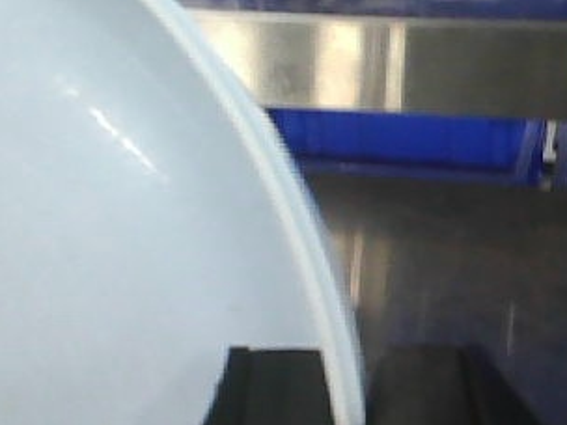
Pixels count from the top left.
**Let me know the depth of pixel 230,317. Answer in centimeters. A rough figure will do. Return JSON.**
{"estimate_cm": 15}

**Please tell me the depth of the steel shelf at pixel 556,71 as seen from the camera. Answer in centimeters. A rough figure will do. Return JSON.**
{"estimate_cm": 49}

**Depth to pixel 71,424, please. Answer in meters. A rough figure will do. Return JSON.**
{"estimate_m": 0.16}

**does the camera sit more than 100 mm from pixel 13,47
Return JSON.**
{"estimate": true}

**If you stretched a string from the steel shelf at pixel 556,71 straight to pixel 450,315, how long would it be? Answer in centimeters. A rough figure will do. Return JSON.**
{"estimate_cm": 15}

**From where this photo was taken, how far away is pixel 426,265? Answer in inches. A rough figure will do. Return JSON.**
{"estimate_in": 19}

